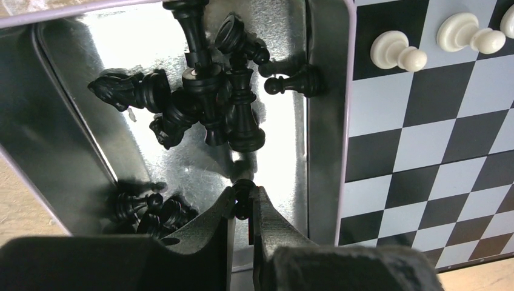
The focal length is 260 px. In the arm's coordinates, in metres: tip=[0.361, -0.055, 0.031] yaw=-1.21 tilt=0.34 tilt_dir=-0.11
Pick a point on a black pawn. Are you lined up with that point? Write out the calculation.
Black pawn: pixel (233, 42)
Where the gripper would land: (244, 176)
Gap right in the image: about -0.005 m
Gap up in the image: about 0.081 m
Image right, in the arm's axes = (cos(yaw), sin(yaw)) = (cos(-1.21), sin(-1.21)) = (0.353, -0.936)
Image up, in the arm's axes = (-sin(yaw), cos(yaw)) = (0.936, 0.353)
Move = gap right * image right + gap up * image up = -0.005 * (0.353, -0.936) + 0.081 * (0.936, 0.353) = (0.074, 0.033) m
New position = tip + move = (0.361, -0.055) + (0.074, 0.033) = (0.435, -0.022) m
Distance to move = sqrt(0.074^2 + 0.033^2) = 0.081 m
Lined up (within 0.02 m)? 0.081 >= 0.02, so no
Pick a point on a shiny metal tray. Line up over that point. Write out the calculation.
Shiny metal tray: pixel (80, 148)
Where the gripper would land: (244, 176)
Gap right in the image: about -0.079 m
Gap up in the image: about 0.033 m
Image right, in the arm's axes = (cos(yaw), sin(yaw)) = (cos(-1.21), sin(-1.21)) = (0.353, -0.936)
Image up, in the arm's axes = (-sin(yaw), cos(yaw)) = (0.936, 0.353)
Move = gap right * image right + gap up * image up = -0.079 * (0.353, -0.936) + 0.033 * (0.936, 0.353) = (0.003, 0.086) m
New position = tip + move = (0.361, -0.055) + (0.003, 0.086) = (0.364, 0.031) m
Distance to move = sqrt(0.003^2 + 0.086^2) = 0.086 m
Lined up before moving (within 0.02 m)? 0.086 >= 0.02, so no
